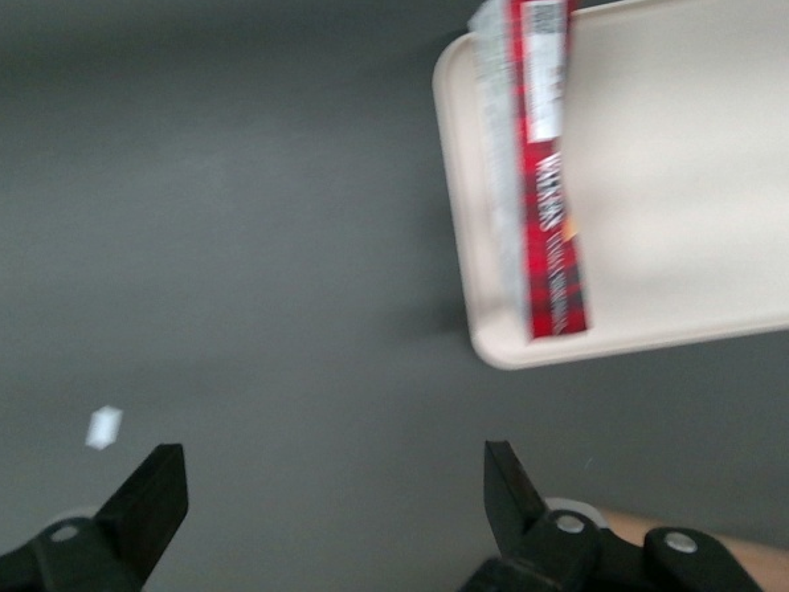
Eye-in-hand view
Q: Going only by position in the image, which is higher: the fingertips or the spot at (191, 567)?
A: the fingertips
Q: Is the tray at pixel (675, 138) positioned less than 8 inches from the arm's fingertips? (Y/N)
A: N
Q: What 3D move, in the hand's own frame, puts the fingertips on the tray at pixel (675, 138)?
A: right: 9.8 inches / up: 4.8 inches / forward: 9.8 inches
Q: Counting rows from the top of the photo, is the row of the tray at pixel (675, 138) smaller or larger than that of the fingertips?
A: smaller
